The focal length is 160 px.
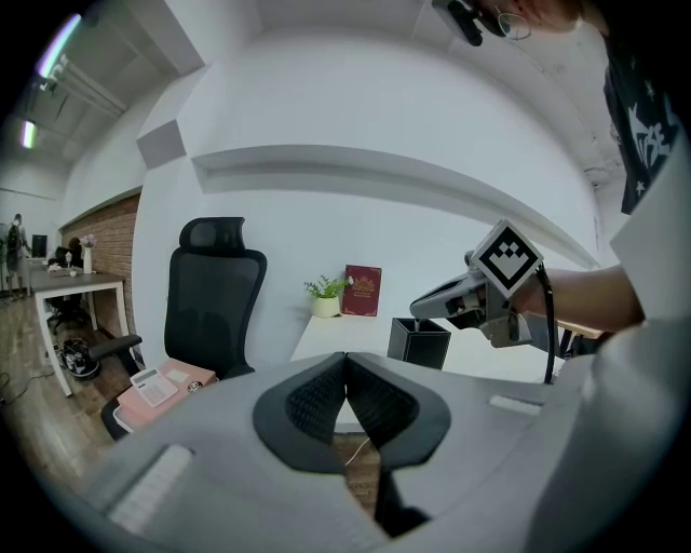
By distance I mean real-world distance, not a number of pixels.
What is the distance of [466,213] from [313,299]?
37.79 inches

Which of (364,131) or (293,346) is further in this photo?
(293,346)

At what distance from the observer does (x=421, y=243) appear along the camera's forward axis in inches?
30.57

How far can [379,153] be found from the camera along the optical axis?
0.608 metres

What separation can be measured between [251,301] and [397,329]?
0.546 metres

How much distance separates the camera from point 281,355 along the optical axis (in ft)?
2.511

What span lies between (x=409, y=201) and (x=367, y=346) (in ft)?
2.351

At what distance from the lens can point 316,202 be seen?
0.739 metres

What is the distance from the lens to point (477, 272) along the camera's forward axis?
0.624ft

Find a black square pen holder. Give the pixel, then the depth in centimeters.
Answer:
(420, 345), 24.9 centimeters

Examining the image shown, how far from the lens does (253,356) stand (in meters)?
0.758

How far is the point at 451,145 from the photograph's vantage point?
0.619 meters

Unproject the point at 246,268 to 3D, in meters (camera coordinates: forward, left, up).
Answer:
(0.596, 0.398, 0.026)

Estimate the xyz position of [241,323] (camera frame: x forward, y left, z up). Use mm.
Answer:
(553, 404, -188)

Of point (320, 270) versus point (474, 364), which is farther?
point (320, 270)

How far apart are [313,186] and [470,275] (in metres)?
0.767

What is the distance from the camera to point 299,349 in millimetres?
379

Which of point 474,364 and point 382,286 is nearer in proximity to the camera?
point 474,364
